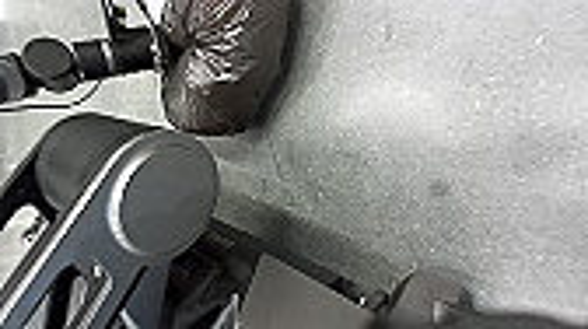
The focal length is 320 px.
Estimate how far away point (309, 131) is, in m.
0.512
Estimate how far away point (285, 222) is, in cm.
55.8
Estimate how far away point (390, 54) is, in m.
0.426
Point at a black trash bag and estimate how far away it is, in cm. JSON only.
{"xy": [225, 33], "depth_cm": 41.4}
